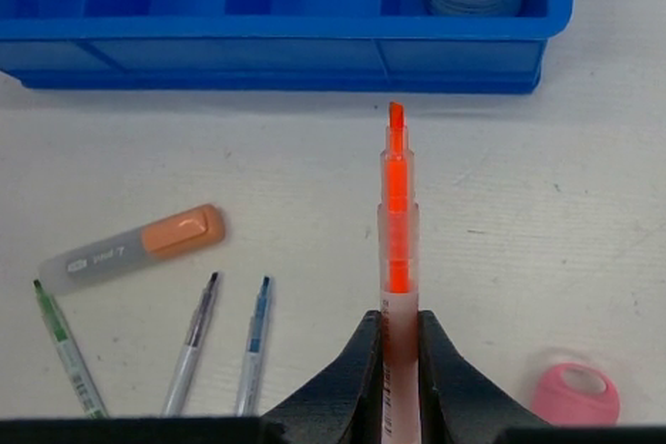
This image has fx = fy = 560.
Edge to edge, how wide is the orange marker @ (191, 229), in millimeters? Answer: 23 mm
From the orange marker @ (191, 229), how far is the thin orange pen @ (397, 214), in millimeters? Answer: 232 mm
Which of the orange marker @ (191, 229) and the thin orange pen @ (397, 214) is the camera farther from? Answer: the orange marker
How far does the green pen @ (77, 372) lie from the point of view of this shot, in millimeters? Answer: 337 mm
